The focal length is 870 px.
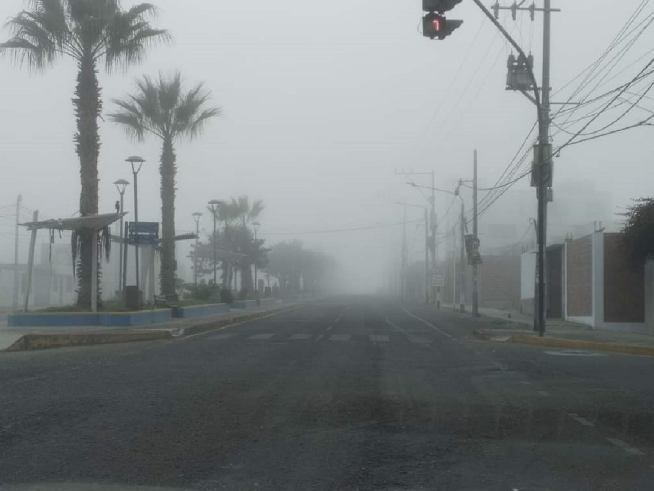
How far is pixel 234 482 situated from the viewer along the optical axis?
290 inches

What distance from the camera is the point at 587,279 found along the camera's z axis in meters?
35.1

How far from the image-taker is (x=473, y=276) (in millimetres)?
48199

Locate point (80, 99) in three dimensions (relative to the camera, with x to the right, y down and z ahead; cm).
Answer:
(-843, -498, 2979)

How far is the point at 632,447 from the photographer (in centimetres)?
894

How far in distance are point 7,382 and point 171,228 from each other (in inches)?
1047

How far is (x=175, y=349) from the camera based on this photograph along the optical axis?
2026 centimetres

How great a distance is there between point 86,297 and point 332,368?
52.7 feet

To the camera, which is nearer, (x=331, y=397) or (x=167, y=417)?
(x=167, y=417)

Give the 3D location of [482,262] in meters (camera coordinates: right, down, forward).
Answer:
(8.83, 0.98, 49.48)

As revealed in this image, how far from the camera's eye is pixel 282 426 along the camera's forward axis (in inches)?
390

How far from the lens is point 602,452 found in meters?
8.67

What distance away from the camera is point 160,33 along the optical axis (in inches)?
1206

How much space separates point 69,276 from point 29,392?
6929 centimetres

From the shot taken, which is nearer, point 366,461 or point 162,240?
point 366,461

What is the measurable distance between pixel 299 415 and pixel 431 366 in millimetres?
6692

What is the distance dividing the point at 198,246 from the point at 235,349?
54.5 metres

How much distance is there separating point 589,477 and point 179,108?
3424 cm

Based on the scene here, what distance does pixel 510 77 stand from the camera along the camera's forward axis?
90.9 ft

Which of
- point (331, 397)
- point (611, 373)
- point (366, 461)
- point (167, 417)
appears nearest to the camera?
point (366, 461)

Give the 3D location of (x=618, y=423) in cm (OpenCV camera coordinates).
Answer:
(345, 211, 1028)

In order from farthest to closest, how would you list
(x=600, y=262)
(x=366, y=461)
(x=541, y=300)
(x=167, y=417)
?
(x=600, y=262) → (x=541, y=300) → (x=167, y=417) → (x=366, y=461)

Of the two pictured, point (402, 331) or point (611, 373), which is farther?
point (402, 331)
